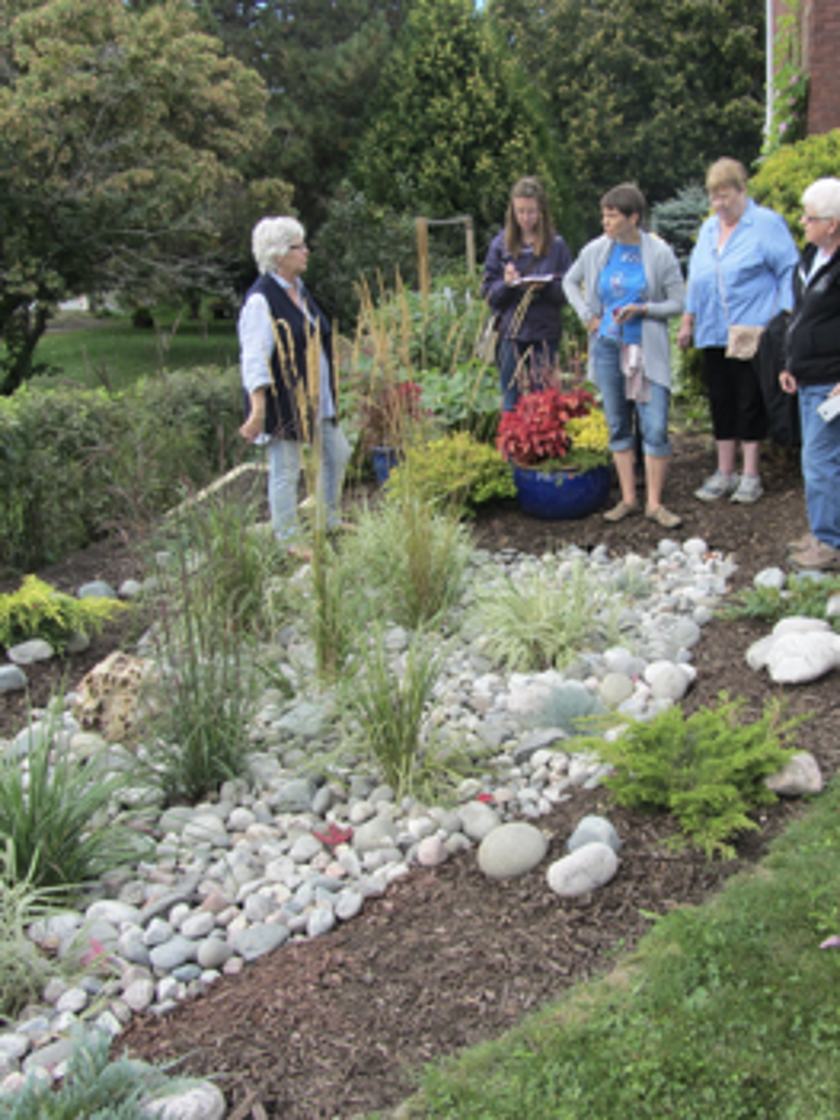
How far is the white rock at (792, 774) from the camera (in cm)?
321.7
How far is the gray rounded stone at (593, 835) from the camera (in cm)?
304.7
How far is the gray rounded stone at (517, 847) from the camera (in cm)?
303.7
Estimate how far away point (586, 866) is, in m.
2.891
